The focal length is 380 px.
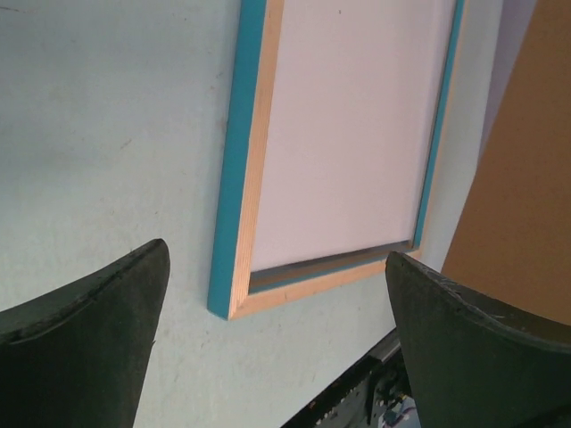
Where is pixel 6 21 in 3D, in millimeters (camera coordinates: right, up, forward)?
(-105, 72, 141)

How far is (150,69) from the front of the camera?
0.189m

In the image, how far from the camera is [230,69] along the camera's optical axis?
0.747ft

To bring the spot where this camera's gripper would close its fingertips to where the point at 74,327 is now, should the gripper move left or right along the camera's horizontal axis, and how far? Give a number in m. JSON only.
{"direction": "left", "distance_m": 0.041}

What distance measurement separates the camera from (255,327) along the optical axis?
0.966 ft

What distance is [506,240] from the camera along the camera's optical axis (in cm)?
40.5

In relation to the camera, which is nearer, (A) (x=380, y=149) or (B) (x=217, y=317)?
(B) (x=217, y=317)

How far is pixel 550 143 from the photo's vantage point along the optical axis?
1.202 ft

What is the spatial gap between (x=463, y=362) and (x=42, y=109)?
17.5 centimetres

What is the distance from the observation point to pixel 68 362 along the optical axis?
0.079m

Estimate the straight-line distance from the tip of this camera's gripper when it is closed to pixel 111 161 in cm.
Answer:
9.7

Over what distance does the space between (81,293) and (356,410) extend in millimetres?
464

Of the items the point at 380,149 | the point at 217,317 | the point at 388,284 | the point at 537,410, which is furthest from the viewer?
the point at 380,149

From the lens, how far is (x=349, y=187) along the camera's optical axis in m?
0.356

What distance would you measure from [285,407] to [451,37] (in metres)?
0.459

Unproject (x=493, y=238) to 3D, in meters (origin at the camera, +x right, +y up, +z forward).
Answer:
(0.224, -0.026, 0.414)

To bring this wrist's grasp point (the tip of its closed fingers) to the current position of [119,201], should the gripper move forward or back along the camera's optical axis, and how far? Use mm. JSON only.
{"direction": "forward", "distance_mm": 40}

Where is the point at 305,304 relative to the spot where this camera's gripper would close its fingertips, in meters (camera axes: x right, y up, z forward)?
(0.022, -0.063, 0.195)

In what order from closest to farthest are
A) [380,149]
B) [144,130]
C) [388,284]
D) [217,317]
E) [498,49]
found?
[388,284], [144,130], [217,317], [380,149], [498,49]

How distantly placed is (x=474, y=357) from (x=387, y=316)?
0.445 meters

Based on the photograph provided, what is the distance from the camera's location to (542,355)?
62 millimetres

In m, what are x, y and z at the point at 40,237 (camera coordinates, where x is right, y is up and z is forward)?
(-0.107, -0.010, 0.164)

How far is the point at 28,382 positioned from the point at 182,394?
203mm

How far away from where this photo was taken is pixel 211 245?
24.3 centimetres

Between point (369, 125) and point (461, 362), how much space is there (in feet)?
0.990

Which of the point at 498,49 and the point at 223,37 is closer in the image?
the point at 223,37
